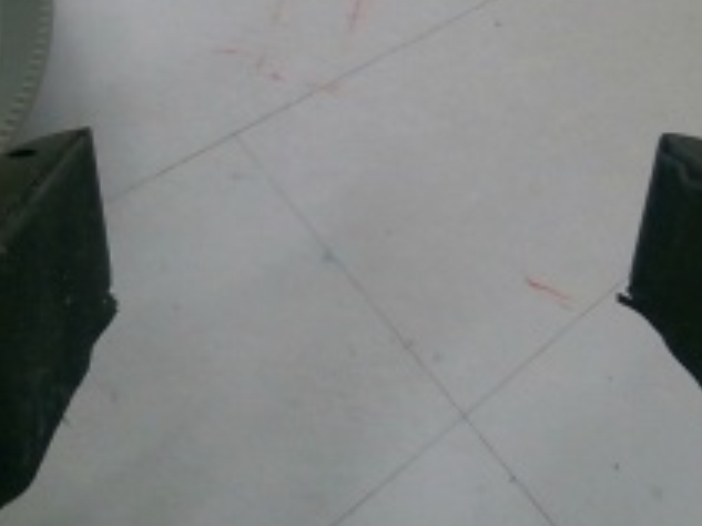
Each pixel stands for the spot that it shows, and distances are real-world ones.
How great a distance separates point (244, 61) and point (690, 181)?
0.138 meters

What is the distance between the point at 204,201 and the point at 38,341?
0.100 metres

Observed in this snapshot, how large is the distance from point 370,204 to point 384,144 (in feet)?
0.064

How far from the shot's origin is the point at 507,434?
0.547 feet

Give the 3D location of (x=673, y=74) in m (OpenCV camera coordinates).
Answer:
(0.101, -0.059, 0.228)

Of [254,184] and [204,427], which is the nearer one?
[204,427]

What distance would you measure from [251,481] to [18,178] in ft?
0.289

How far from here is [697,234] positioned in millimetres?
93

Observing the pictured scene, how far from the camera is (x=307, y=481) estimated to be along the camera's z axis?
15.5cm

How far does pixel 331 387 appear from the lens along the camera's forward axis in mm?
165

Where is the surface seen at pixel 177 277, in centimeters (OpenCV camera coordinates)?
(-4.1, 0.3, 17.0)

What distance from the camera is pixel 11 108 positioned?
171mm

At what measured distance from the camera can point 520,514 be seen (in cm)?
15.9

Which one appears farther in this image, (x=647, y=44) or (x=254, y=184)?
(x=647, y=44)

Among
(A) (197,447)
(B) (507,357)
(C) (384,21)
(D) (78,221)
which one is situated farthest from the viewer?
(C) (384,21)

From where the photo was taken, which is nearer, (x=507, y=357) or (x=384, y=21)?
(x=507, y=357)

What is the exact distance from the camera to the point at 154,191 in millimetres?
178

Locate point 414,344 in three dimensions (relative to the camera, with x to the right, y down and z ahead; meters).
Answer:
(0.015, 0.019, 0.173)

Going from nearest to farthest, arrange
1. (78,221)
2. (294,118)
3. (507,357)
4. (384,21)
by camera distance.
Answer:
(78,221)
(507,357)
(294,118)
(384,21)

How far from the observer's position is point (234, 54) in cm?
20.1

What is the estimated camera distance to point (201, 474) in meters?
0.151

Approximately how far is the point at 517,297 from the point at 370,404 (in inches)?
1.88

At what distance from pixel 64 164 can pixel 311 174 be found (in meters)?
0.100
